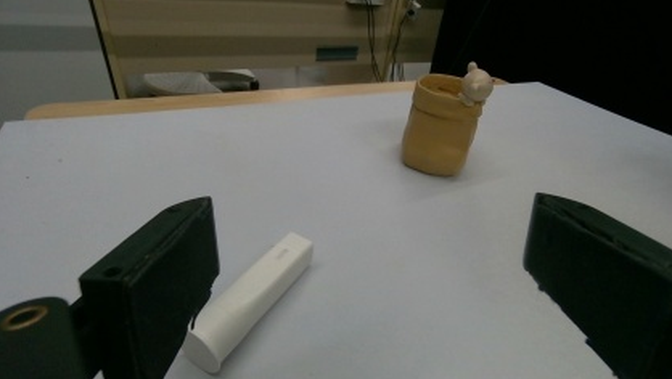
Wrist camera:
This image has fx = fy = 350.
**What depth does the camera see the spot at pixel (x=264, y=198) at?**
11.3 inches.

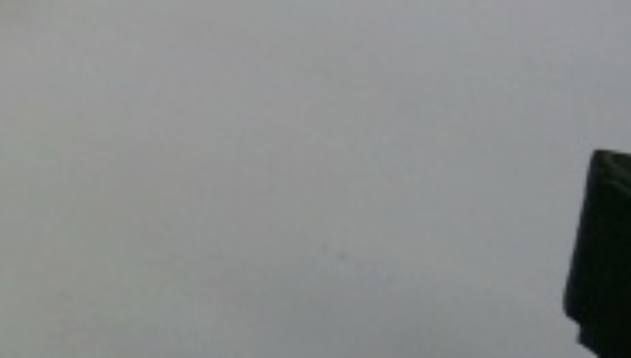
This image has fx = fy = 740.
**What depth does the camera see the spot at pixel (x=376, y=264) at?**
8.4 inches.

